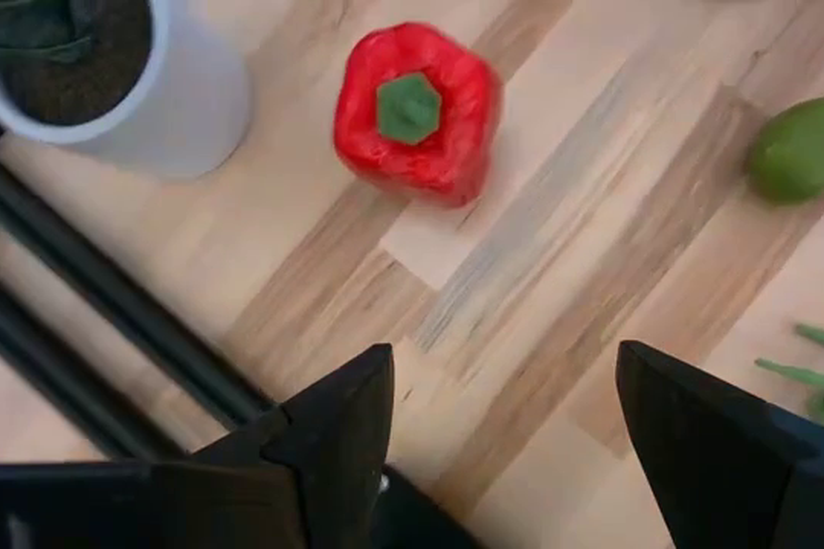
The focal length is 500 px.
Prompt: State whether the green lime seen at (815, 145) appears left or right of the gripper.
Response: Right, that's it.

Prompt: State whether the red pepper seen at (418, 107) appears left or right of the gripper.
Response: Left, that's it.

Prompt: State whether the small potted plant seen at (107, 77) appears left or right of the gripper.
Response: Left, that's it.

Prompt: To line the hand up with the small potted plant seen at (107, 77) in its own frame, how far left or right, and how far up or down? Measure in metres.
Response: Go 0.17 metres to the left and 0.07 metres up.

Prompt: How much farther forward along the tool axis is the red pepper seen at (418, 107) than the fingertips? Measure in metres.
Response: That'd be 0.11 metres.

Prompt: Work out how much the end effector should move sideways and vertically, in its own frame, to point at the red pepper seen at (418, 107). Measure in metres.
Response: The in-plane displacement from the gripper axis to the red pepper seen at (418, 107) amounts to 0.03 metres to the left and 0.05 metres up.

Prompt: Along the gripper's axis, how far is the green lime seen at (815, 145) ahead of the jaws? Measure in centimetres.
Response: The green lime seen at (815, 145): 13 centimetres.

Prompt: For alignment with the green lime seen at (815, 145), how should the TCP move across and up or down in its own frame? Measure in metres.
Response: The alignment correction needed for the green lime seen at (815, 145) in gripper coordinates is 0.15 metres to the right and 0.04 metres up.

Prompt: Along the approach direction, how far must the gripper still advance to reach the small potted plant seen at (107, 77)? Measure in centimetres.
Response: Something like 14 centimetres.

